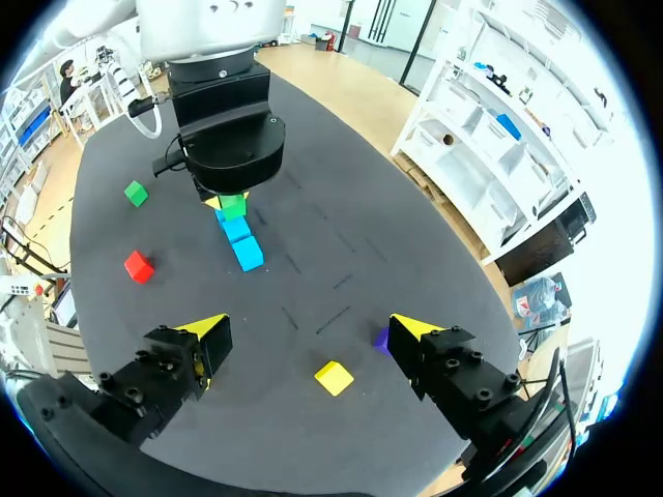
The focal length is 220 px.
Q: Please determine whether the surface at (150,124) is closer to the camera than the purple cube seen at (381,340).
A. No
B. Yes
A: A
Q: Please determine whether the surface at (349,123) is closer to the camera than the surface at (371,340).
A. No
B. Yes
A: A
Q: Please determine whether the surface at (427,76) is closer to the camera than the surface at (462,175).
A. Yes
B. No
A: B
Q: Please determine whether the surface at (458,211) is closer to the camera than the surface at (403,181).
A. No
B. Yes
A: A
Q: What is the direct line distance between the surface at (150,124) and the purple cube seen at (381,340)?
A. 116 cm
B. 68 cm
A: B
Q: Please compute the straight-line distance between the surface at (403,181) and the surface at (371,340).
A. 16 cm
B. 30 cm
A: B
